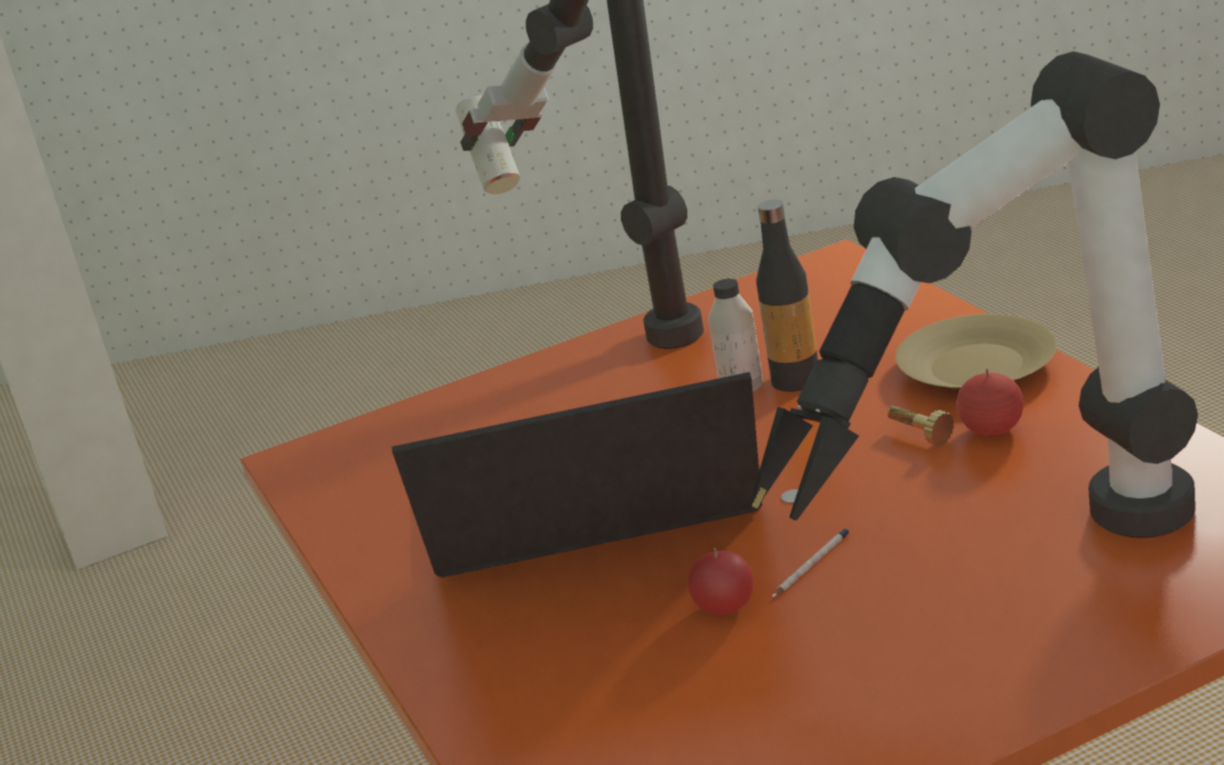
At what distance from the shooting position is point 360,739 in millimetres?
3092

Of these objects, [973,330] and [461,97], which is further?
[461,97]

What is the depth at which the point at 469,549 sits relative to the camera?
6.262 ft

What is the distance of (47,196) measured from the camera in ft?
11.444

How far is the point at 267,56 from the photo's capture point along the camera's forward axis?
172.97 inches

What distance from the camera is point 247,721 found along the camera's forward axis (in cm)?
319.7

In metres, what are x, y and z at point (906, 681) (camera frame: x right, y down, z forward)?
(0.267, 0.271, 1.643)

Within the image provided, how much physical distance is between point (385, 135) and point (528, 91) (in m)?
2.221

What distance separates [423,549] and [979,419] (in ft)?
2.052

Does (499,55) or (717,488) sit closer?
(717,488)

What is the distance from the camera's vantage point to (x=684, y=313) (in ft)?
7.655

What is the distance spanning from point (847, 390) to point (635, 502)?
0.340 meters

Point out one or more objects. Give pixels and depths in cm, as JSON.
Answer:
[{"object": "laptop", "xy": [583, 475], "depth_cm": 184.5}, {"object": "can", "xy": [491, 152], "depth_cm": 245.3}]

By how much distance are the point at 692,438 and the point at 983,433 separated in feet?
1.182

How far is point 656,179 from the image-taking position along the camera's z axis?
7.355 feet

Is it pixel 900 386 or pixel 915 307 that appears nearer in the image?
pixel 900 386

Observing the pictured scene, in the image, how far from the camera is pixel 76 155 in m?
4.470

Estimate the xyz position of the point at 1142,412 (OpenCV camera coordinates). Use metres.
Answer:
(0.501, 0.028, 1.712)
